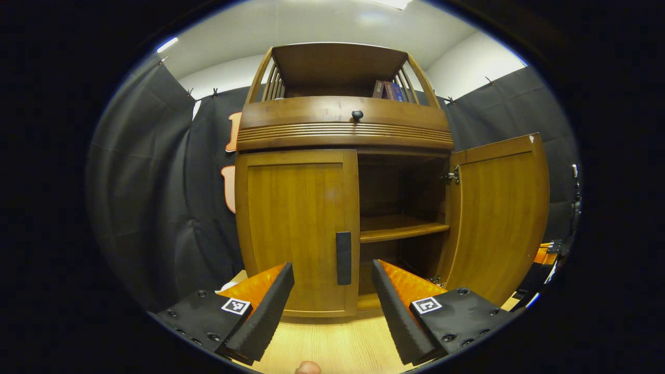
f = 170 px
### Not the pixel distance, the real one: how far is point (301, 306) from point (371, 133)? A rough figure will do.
around 53 centimetres

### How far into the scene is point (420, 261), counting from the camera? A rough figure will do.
around 52 centimetres

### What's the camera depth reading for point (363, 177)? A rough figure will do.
around 69 centimetres

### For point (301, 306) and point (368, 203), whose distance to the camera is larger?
point (368, 203)

